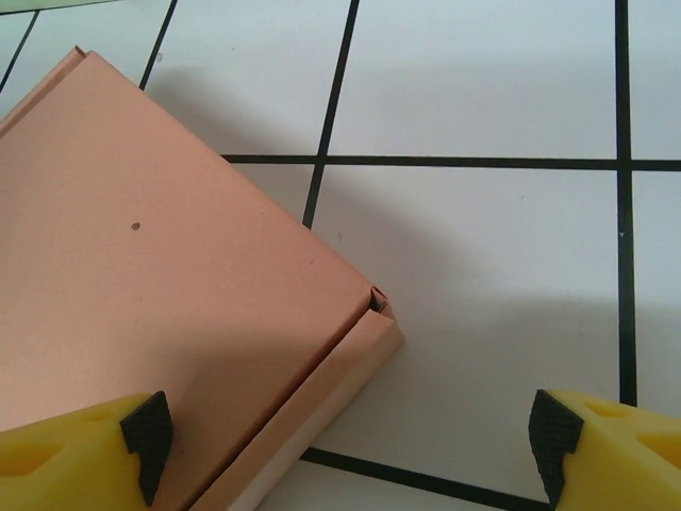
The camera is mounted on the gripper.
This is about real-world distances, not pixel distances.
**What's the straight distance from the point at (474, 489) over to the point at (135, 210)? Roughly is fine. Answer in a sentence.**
distance from the point at (474, 489) to the point at (135, 210) is roughly 121 mm

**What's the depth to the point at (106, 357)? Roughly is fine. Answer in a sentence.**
Seen from the camera, the point at (106, 357) lies at a depth of 106 mm.

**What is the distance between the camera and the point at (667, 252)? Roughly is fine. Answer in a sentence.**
The camera is separated from the point at (667, 252) by 117 mm.

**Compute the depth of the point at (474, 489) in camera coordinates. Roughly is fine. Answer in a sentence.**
The range from the camera to the point at (474, 489) is 111 mm.

